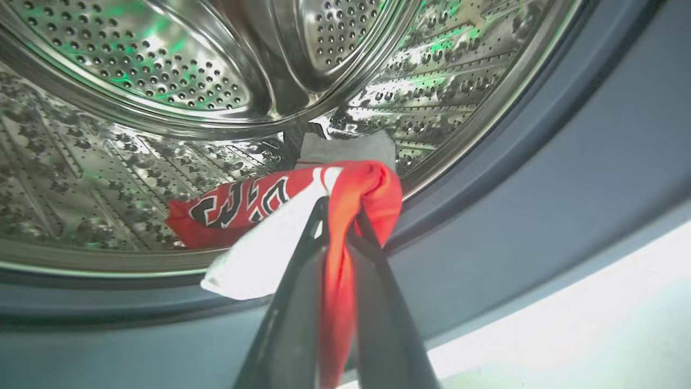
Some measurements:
camera to the perforated steel drum at (135, 71) distance pls
(in m) Roughly is fine. Answer: Approx. 0.34 m
Checking: how far is the grey seal at (540, 178) from my camera right now in m? Roughly is fine. Answer: Approx. 0.12 m
Tell me if the spot at pixel (430, 278) is nearer to the camera than 0.4 m. Answer: Yes
I want to know how far the spot at pixel (504, 242) is from the camera. (in m) Roughly is fine. Answer: Approx. 0.13 m
Please determine how far apart the spot at pixel (364, 34) and the grey seal at (540, 178) are. (in m) Roughly is fine. Answer: Approx. 0.37 m
Please tell me the depth of the spot at pixel (169, 336) as seen from the camera. (in m) Roughly is fine. Answer: Approx. 0.14 m
Give me the depth of the spot at pixel (201, 369). (in m) Roughly is fine. Answer: Approx. 0.14 m
Distance from the perforated steel drum at (135, 71) to the spot at pixel (504, 242) in m? Roughly is fine. Answer: Approx. 0.45 m
